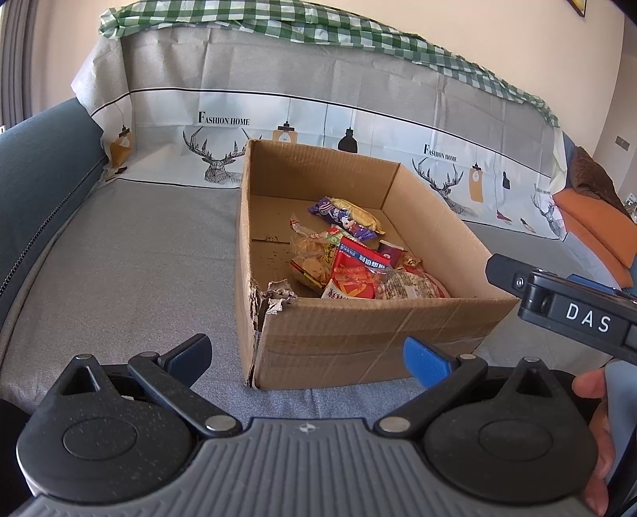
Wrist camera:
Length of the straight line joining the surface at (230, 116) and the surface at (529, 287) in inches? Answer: 27.6 inches
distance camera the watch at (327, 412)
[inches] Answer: not found
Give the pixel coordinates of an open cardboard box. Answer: (358, 338)
